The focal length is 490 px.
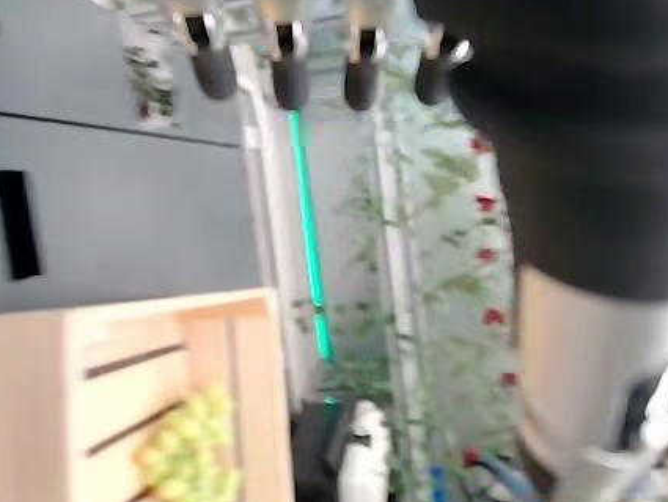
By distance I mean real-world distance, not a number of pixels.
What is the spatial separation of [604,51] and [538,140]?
0.01m

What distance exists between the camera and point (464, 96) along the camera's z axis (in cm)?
7.4

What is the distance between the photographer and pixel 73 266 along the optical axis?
48.2cm

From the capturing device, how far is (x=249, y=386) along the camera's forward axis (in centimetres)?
57.6

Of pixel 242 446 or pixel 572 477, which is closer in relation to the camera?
pixel 572 477

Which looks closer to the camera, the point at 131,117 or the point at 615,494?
the point at 615,494

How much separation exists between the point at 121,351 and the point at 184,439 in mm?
112

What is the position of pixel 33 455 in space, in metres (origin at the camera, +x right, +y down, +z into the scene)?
(-0.154, 0.105, 0.263)

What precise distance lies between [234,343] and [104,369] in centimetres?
15.2

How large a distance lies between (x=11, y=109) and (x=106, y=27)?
0.23 m

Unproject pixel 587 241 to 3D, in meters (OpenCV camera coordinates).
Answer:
(0.038, -0.001, 0.072)

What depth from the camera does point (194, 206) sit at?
0.77 metres

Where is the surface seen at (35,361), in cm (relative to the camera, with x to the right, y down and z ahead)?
(-15.7, 5.8, 27.0)

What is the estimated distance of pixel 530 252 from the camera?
0.08 m

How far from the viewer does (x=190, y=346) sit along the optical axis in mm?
605

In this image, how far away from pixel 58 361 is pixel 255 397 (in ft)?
1.08

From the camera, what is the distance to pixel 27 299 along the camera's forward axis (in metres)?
0.42

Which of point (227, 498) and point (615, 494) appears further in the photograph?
point (227, 498)

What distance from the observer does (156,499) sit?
0.51 meters

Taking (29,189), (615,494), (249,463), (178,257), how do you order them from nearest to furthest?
(615,494)
(29,189)
(249,463)
(178,257)

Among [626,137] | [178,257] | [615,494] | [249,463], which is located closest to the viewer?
[626,137]

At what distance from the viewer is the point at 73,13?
55.2 cm
